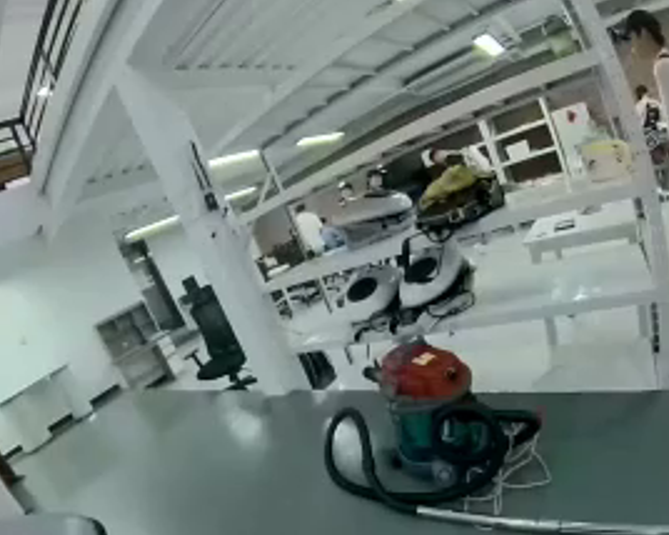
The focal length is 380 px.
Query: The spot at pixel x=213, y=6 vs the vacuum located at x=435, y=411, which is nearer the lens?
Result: The vacuum located at x=435, y=411 is nearer the lens.
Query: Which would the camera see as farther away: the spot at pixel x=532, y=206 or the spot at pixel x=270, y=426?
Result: The spot at pixel x=270, y=426 sits farther back.
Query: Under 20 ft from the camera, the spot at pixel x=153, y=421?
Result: Yes
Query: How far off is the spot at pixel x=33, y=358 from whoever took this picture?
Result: Somewhere near 12.4 ft.
